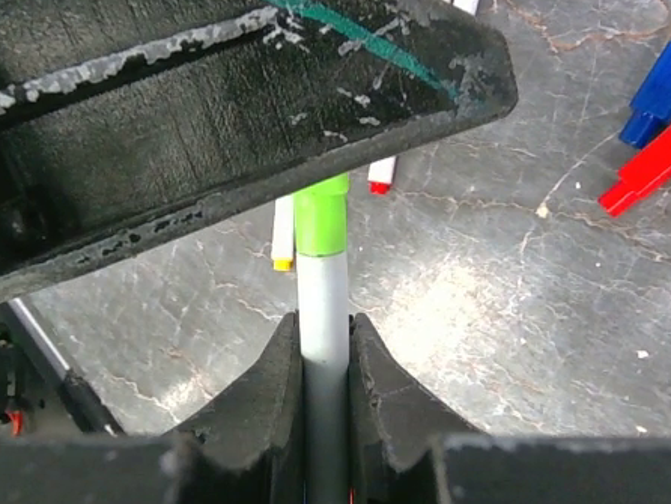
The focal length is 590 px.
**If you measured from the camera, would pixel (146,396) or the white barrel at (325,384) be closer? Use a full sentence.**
Out of pixel (146,396) and the white barrel at (325,384), closest to the camera is the white barrel at (325,384).

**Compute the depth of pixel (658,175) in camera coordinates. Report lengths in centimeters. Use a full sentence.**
Pixel (658,175) sits 18.7 centimeters from the camera.

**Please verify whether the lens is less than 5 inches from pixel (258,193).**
Yes

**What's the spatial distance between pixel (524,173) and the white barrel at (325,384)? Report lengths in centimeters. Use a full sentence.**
The straight-line distance between pixel (524,173) and the white barrel at (325,384) is 14.4 centimeters.

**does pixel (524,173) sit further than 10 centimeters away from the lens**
Yes

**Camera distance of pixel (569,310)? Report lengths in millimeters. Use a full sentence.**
The range from the camera to pixel (569,310) is 212 millimeters.

